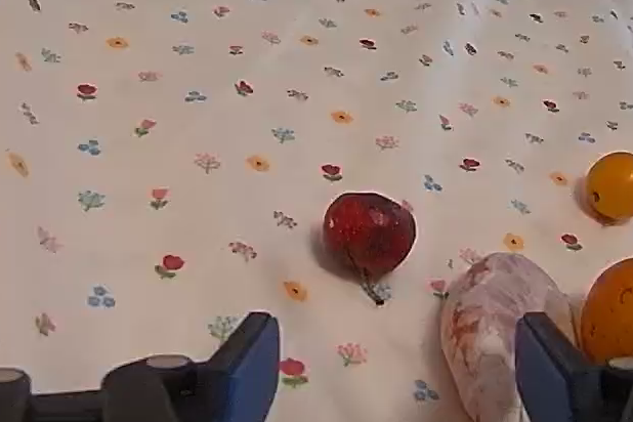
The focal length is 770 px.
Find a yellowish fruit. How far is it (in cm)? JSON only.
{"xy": [622, 178], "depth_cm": 27.0}
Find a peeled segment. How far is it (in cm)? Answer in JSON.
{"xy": [486, 303], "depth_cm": 19.2}
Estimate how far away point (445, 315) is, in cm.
19.9
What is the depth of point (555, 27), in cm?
40.3
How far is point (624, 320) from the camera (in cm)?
19.7
